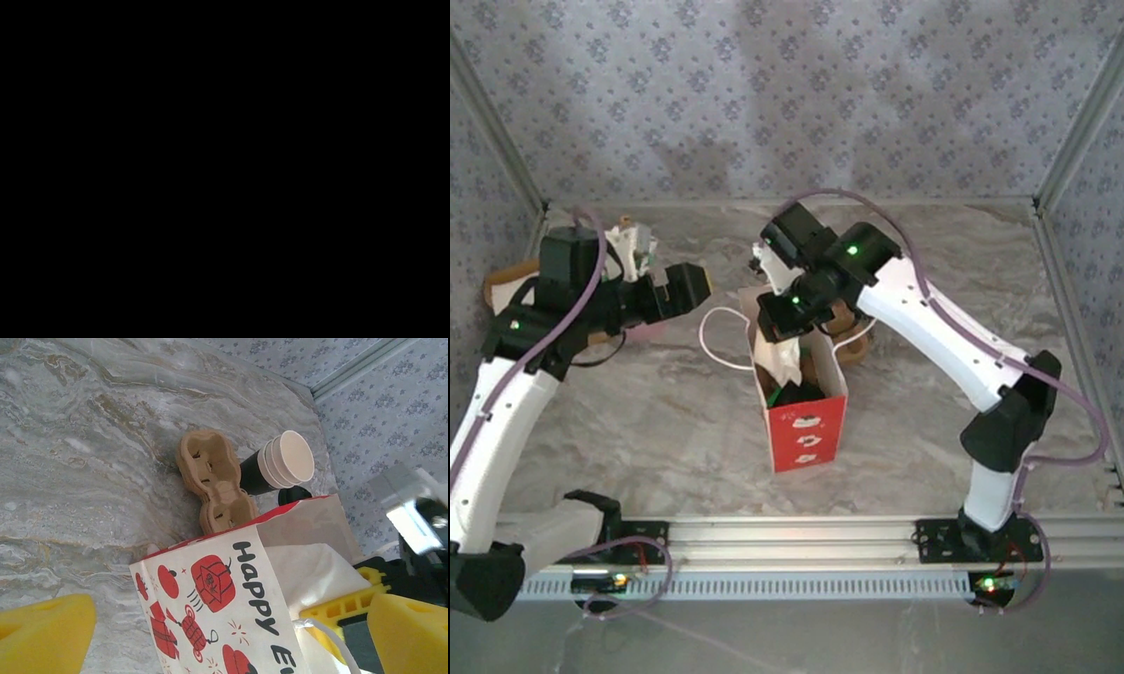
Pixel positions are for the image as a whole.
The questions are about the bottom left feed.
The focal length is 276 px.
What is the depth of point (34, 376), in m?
0.365
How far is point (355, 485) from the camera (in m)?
0.829
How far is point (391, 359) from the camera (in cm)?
74.2
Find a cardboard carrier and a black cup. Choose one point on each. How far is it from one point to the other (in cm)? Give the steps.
Cardboard carrier: pixel (213, 481), depth ≈ 45.6 cm
Black cup: pixel (253, 474), depth ≈ 47.3 cm
Offset in the image plane ≈ 6.9 cm
Depth offset = 47.3 - 45.6 = 1.7 cm
Distance = √(offset in the image plane² + depth offset²) = √(6.9² + 1.7²) = 7.1 cm
